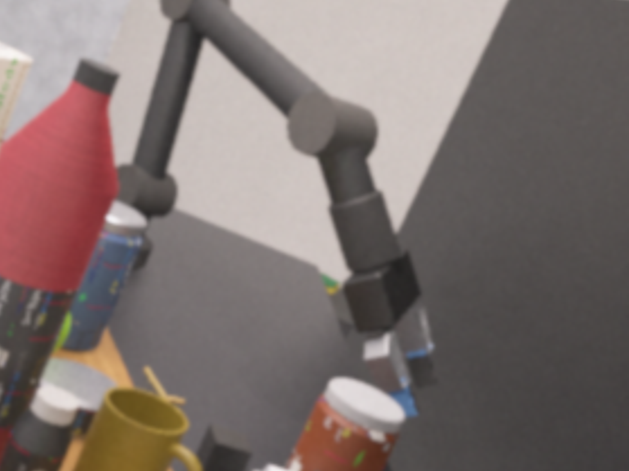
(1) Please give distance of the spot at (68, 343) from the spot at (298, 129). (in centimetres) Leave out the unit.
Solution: 30.9
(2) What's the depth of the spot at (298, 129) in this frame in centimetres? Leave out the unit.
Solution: 109.8
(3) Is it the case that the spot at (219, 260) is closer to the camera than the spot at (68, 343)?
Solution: Nope.
